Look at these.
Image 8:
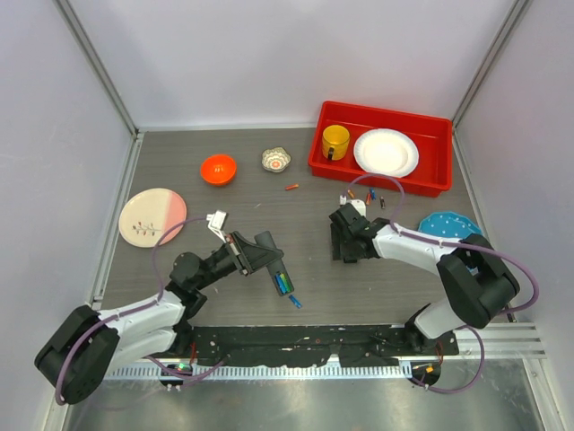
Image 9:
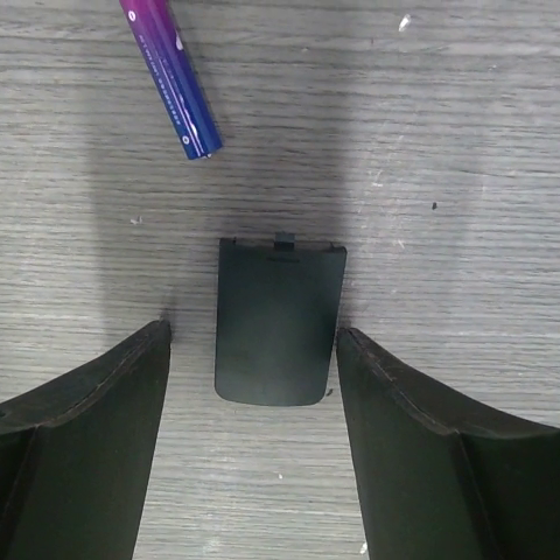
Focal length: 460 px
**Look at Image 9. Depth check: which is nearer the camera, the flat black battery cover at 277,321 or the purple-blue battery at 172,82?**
the purple-blue battery

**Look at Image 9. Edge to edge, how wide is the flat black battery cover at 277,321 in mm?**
38 millimetres

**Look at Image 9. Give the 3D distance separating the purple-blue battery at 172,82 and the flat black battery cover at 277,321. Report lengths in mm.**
75 millimetres

